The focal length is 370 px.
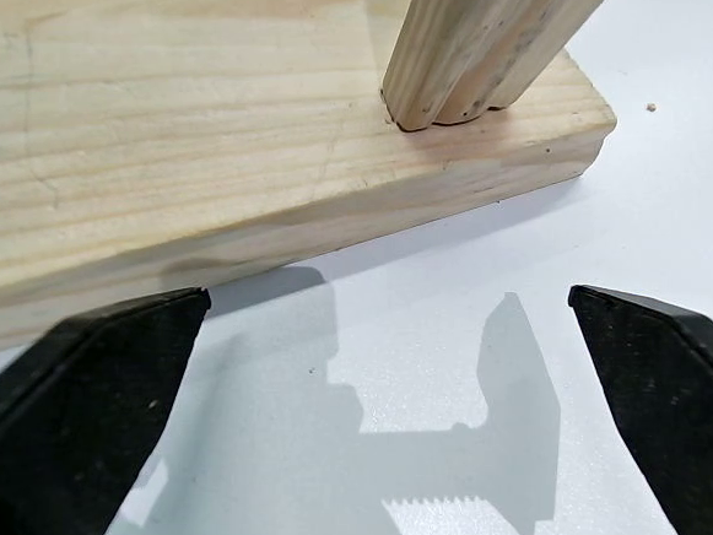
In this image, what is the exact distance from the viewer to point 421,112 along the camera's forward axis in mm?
104

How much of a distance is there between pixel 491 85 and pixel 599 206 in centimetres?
6.8

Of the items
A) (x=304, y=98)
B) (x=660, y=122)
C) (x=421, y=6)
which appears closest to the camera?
(x=421, y=6)

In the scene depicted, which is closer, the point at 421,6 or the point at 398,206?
the point at 421,6

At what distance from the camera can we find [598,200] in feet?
0.442

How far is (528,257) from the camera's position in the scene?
0.125 m

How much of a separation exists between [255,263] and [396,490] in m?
0.074

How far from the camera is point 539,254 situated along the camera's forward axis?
12.5 cm

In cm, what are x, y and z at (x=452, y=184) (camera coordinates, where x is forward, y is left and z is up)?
(11.6, -3.0, 2.6)

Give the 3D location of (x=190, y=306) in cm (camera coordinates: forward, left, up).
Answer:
(8.3, 3.6, -0.8)

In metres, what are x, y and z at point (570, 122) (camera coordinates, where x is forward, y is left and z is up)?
(0.120, -0.070, 0.048)

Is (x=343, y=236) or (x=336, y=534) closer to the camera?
(x=336, y=534)

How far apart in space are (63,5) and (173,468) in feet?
0.457

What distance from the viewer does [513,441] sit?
0.328ft

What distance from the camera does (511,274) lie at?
122 millimetres

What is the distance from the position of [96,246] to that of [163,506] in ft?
0.213

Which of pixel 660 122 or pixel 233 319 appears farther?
pixel 660 122

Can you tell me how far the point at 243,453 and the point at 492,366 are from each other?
74mm

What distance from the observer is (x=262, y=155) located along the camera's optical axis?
0.103m

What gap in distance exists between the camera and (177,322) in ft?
0.269

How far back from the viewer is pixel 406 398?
0.105m

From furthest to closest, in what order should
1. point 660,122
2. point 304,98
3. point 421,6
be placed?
point 660,122
point 304,98
point 421,6

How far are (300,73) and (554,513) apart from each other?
0.467 feet
